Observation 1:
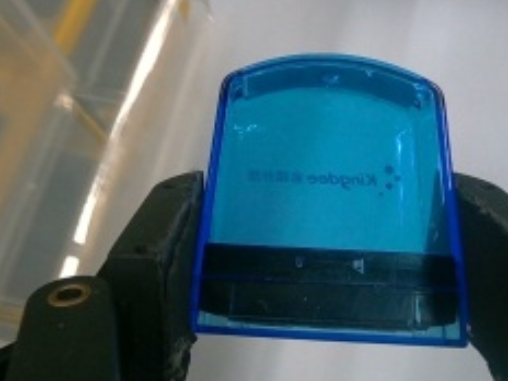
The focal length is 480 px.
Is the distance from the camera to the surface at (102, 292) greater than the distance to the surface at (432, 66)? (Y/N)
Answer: N
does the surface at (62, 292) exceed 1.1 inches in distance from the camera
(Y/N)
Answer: Y
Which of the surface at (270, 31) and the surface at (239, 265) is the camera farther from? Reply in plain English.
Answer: Of the surface at (270, 31) and the surface at (239, 265), the more distant from the viewpoint is the surface at (270, 31).
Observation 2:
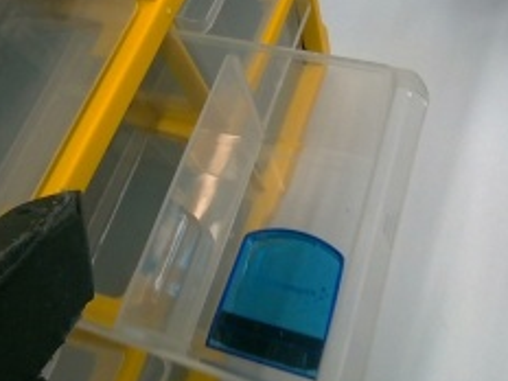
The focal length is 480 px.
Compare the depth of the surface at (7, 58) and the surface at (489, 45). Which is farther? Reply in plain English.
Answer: Comparing how far the surface at (7, 58) and the surface at (489, 45) are from the camera, the farther is the surface at (489, 45).
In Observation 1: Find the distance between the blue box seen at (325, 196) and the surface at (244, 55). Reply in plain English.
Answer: The vector from the blue box seen at (325, 196) to the surface at (244, 55) has a length of 12.2 inches.
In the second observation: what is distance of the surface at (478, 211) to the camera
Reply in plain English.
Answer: From the look of it, the surface at (478, 211) is 13.1 inches from the camera.
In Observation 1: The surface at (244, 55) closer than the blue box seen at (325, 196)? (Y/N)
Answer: N
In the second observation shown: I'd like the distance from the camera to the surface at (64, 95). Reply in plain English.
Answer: The distance between the lens and the surface at (64, 95) is 6.3 inches.
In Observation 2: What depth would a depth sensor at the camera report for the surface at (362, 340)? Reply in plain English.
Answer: The estimated depth of the surface at (362, 340) from the camera is 5.7 inches.
